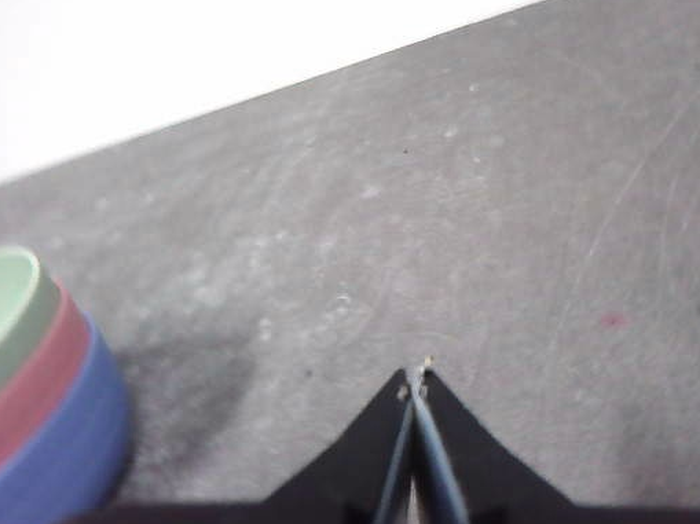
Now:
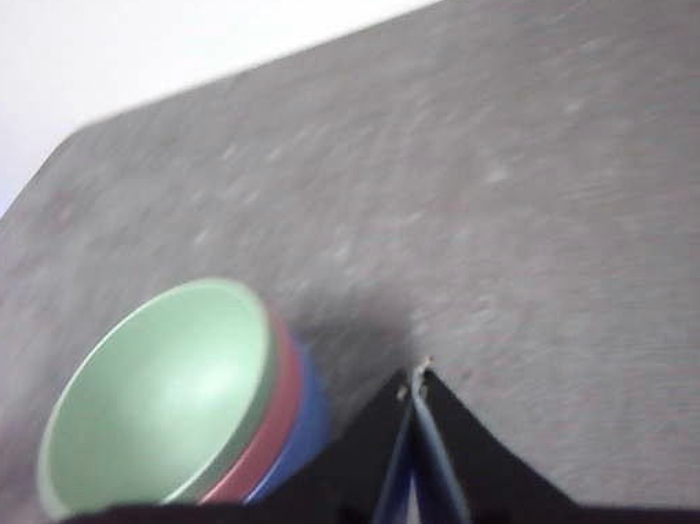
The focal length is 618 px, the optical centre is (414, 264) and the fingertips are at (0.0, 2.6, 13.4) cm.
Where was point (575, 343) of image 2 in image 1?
[430, 326]
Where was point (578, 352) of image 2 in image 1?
[432, 334]
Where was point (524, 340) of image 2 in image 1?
[376, 331]
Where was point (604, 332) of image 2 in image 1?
[461, 312]
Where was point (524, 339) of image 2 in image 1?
[376, 330]
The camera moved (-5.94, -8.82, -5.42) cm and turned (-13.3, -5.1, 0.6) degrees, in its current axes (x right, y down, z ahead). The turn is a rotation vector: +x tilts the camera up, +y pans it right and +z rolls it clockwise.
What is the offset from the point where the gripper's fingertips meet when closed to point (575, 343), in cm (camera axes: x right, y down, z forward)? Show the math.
Match in image 1: (430, 326)
Lens distortion: small
With the camera's turn undone = (430, 326) rotated by (13.3, 5.1, -0.6) degrees = (486, 181)
Shift in y = 181 - 343 = -162 px
Pixels from centre = 181 - 264 = -83 px
Depth = (focal length * move down - pixels from centre * move ahead) / shift = (618 * (-8.82) - (-83) * (-5.42)) / (-162) = (-5450.76 - 449.86) / (-162) = -5900.62 / (-162) = 36.4 cm
Right of the camera = (x - centre x) * depth / focal length = (575 - 414) * 36.4 / 618 = 9.5 cm
Down from the camera = (y - centre y) * depth / focal length = (343 - 264) * 36.4 / 618 = 4.7 cm
Offset = (right, down, depth) - fingertips = (9.5, 4.7, 36.4) - (0.0, 2.6, 13.4) = (9.5, 2.1, 23.0) cm
Between the fingers? no
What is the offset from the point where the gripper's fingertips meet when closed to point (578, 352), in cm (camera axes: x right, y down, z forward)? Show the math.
Match in image 1: (432, 334)
Lens distortion: small
With the camera's turn undone = (432, 334) rotated by (13.3, 5.1, -0.6) degrees = (488, 189)
Shift in y = 189 - 352 = -163 px
Pixels from centre = 189 - 264 = -75 px
Depth = (focal length * move down - pixels from centre * move ahead) / shift = (618 * (-8.82) - (-75) * (-5.42)) / (-163) = (-5450.76 - 406.5) / (-163) = -5857.26 / (-163) = 35.9 cm
Right of the camera = (x - centre x) * depth / focal length = (578 - 414) * 35.9 / 618 = 9.5 cm
Down from the camera = (y - centre y) * depth / focal length = (352 - 264) * 35.9 / 618 = 5.1 cm
Offset = (right, down, depth) - fingertips = (9.5, 5.1, 35.9) - (0.0, 2.6, 13.4) = (9.5, 2.5, 22.5) cm
Between the fingers? no
